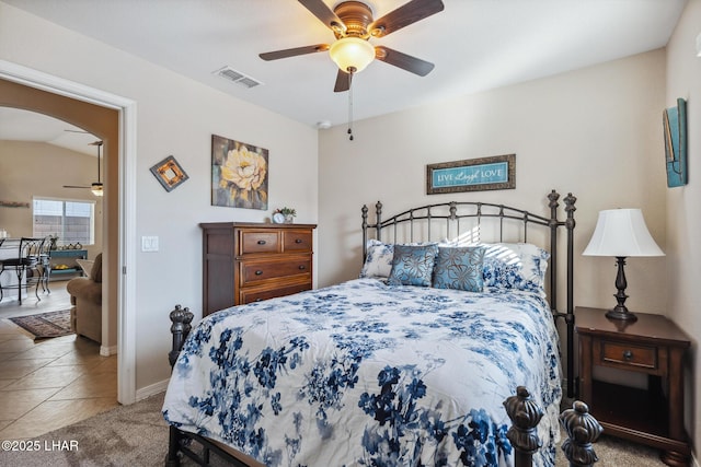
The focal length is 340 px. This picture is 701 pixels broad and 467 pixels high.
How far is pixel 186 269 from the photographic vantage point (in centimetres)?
296

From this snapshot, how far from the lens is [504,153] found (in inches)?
121

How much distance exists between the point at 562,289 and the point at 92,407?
3.69 m

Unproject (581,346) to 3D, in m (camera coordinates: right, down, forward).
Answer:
(1.39, 0.68, 2.04)

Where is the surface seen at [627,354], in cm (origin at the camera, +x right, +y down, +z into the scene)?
(157, 69, 193)

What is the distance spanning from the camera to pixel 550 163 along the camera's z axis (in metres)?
2.84

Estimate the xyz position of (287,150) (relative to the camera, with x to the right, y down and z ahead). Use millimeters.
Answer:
(-742, -981, 4004)

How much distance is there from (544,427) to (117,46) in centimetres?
346

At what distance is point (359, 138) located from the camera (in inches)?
157

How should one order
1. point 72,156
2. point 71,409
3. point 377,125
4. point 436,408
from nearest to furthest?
point 436,408 < point 71,409 < point 377,125 < point 72,156

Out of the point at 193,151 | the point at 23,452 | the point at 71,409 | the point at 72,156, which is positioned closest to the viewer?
the point at 23,452

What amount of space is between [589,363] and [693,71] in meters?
1.69

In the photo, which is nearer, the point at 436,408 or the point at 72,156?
the point at 436,408

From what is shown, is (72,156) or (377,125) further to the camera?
(72,156)

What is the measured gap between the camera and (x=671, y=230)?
2.21 meters

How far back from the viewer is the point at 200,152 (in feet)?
10.1

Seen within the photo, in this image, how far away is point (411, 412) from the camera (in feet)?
3.47

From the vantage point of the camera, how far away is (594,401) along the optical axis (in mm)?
2131

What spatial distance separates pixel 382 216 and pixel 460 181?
3.02 ft

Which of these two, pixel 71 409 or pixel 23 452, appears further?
pixel 71 409

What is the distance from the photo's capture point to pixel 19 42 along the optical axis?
80.7 inches

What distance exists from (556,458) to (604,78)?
2.69 metres

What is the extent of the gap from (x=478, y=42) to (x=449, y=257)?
1.55 metres
